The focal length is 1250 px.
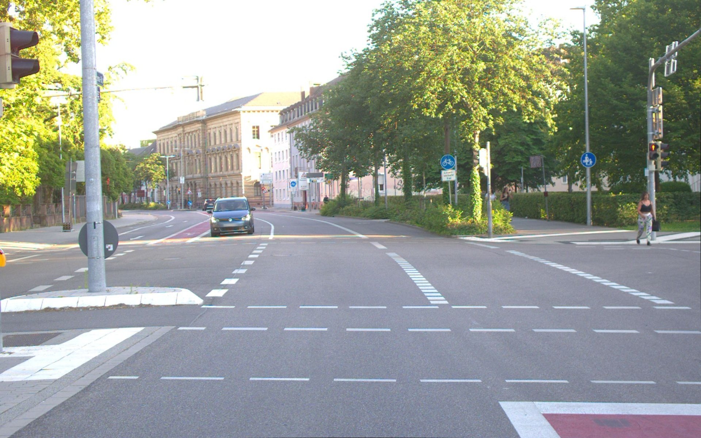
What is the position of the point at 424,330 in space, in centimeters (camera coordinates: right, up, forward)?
(86, -131, 1424)

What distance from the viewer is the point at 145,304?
57.5 feet

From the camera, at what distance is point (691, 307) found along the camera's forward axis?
17527mm

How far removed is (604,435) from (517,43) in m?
36.2

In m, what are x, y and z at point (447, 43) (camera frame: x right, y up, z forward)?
(3.52, 6.02, 44.42)

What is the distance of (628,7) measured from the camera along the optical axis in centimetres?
5644

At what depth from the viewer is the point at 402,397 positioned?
31.1 ft

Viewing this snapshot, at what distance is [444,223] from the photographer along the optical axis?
52.9 meters

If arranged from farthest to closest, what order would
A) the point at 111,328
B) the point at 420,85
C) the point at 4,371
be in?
1. the point at 420,85
2. the point at 111,328
3. the point at 4,371

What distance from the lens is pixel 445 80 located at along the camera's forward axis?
43.3 metres

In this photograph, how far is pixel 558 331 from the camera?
559 inches

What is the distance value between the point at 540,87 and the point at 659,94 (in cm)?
466

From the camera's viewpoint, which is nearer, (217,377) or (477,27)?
(217,377)

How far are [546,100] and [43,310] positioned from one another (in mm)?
37773

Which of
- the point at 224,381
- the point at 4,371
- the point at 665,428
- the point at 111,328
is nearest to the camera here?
the point at 665,428

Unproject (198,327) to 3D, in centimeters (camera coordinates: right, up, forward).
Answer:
(-173, -129, 1438)

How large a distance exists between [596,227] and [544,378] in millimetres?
37339

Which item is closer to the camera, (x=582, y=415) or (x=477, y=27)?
(x=582, y=415)

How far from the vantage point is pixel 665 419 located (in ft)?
28.2

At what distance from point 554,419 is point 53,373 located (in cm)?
445

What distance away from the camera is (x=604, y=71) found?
163 ft

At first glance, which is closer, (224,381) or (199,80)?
(224,381)

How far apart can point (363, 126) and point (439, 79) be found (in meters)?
28.3
